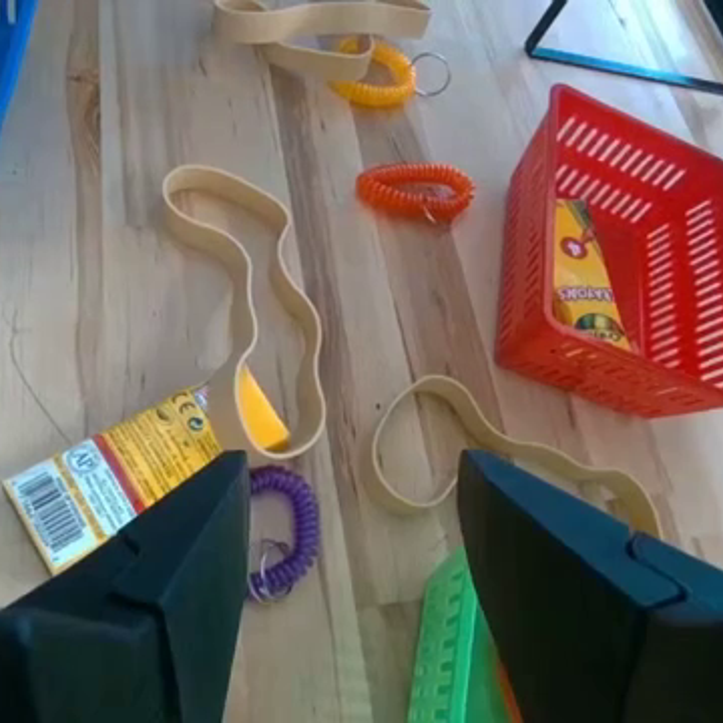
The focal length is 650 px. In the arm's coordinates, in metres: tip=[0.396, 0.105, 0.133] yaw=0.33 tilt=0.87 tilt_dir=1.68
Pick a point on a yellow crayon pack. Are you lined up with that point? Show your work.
Yellow crayon pack: pixel (123, 472)
Spot straight below the gripper: (235, 592)
Error right in the image ≈ -0.044 m
Error up in the image ≈ 0.035 m
Image right, in the arm's axes = (cos(yaw), sin(yaw)) = (cos(0.33), sin(0.33)) = (0.946, 0.324)
Image up, in the arm's axes = (-sin(yaw), cos(yaw)) = (-0.324, 0.946)
Move = error right × image right + error up × image up = -0.044 × (0.946, 0.324) + 0.035 × (-0.324, 0.946) = (-0.053, 0.019) m
Target = tip + move = (0.396, 0.105) + (-0.053, 0.019) = (0.343, 0.124) m
Length of the move = √((-0.053)² + 0.019²) = 0.056 m
Lined up (within 0.02 m)? 0.056 ≥ 0.02, so no
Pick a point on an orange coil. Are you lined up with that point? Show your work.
Orange coil: pixel (412, 191)
Spot straight below the gripper: (235, 592)
Error right in the image ≈ 0.084 m
Error up in the image ≈ 0.204 m
Image right, in the arm's axes = (cos(yaw), sin(yaw)) = (cos(0.33), sin(0.33)) = (0.946, 0.324)
Image up, in the arm's axes = (-sin(yaw), cos(yaw)) = (-0.324, 0.946)
Move = error right × image right + error up × image up = 0.084 × (0.946, 0.324) + 0.204 × (-0.324, 0.946) = (0.013, 0.220) m
Target = tip + move = (0.396, 0.105) + (0.013, 0.220) = (0.409, 0.325) m
Length of the move = √(0.013² + 0.220²) = 0.220 m
Lined up (within 0.02 m)? 0.220 ≥ 0.02, so no
